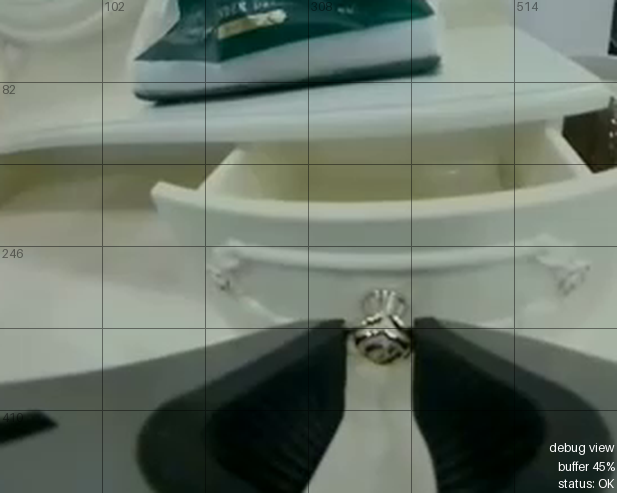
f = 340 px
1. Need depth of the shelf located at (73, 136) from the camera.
Roughly 0.186 m.
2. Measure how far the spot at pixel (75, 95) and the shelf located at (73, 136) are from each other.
roughly 0.168 m
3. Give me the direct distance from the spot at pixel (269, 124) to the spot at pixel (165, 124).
The distance is about 0.058 m.
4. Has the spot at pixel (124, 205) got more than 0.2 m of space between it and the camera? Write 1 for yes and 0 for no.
1
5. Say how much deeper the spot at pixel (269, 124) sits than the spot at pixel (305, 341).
Around 0.031 m, I think.
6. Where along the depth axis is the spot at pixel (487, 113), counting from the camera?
The spot at pixel (487, 113) sits about 0.107 m away.
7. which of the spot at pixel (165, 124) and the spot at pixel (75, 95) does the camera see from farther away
The spot at pixel (75, 95) is the more distant one.
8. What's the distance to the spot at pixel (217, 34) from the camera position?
Its depth is about 0.127 m.
